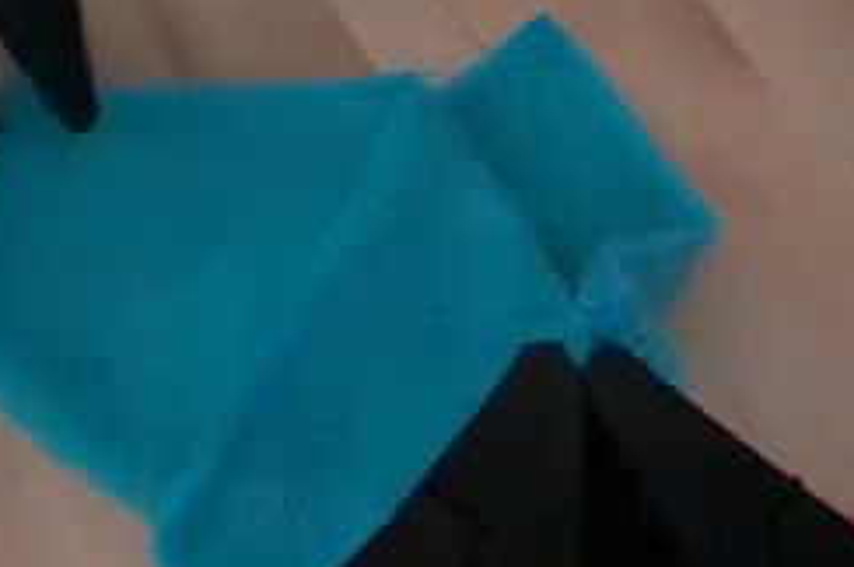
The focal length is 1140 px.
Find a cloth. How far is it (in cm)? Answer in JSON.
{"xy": [264, 274], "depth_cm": 31.0}
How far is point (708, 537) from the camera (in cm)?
6.8
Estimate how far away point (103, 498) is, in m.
0.304
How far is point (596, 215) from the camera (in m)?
0.311
